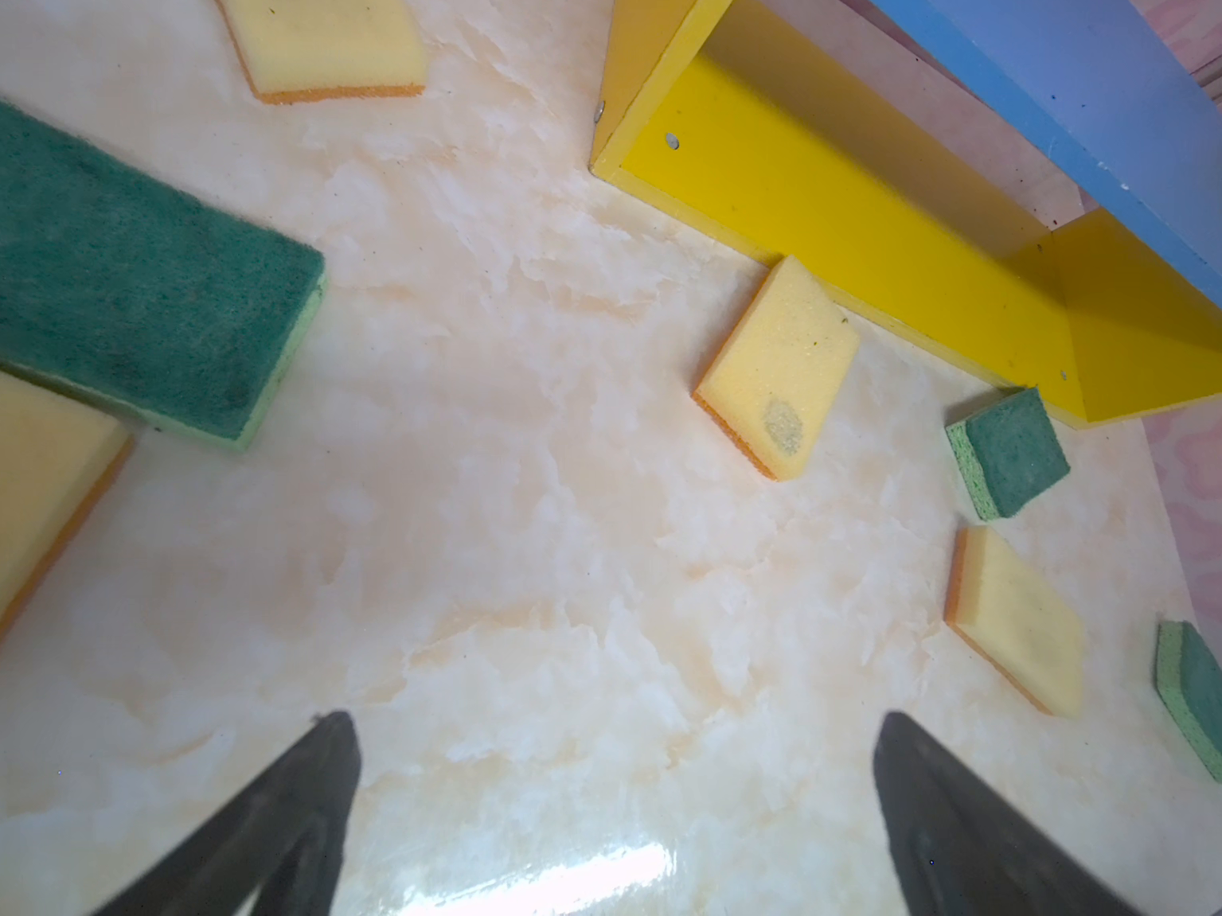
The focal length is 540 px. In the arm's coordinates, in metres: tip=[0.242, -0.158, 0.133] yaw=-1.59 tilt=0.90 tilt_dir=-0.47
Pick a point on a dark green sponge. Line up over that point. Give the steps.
Dark green sponge: at (39, 257)
Spot straight below the gripper: (443, 684)
Error right in the image ≈ -0.131 m
Error up in the image ≈ 0.118 m
Image right, in the arm's axes = (cos(yaw), sin(yaw)) = (cos(-1.59), sin(-1.59)) = (-0.019, -1.000)
Image up, in the arm's axes = (-sin(yaw), cos(yaw)) = (1.000, -0.019)
Move = error right × image right + error up × image up = -0.131 × (-0.019, -1.000) + 0.118 × (1.000, -0.019) = (0.120, 0.129) m
New position = tip + move = (0.242, -0.158) + (0.120, 0.129) = (0.362, -0.029) m
Length of the move = √(0.120² + 0.129²) = 0.176 m
Lined up to begin with (within 0.02 m)? 0.176 ≥ 0.02, so no
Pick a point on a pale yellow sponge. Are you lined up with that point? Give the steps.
Pale yellow sponge: at (767, 390)
Spot straight below the gripper: (443, 684)
Error right in the image ≈ 0.152 m
Error up in the image ≈ 0.130 m
Image right, in the arm's axes = (cos(yaw), sin(yaw)) = (cos(-1.59), sin(-1.59)) = (-0.019, -1.000)
Image up, in the arm's axes = (-sin(yaw), cos(yaw)) = (1.000, -0.019)
Move = error right × image right + error up × image up = 0.152 × (-0.019, -1.000) + 0.130 × (1.000, -0.019) = (0.127, -0.154) m
New position = tip + move = (0.242, -0.158) + (0.127, -0.154) = (0.369, -0.312) m
Length of the move = √(0.127² + (-0.154)²) = 0.200 m
Lined up (within 0.02 m)? 0.200 ≥ 0.02, so no
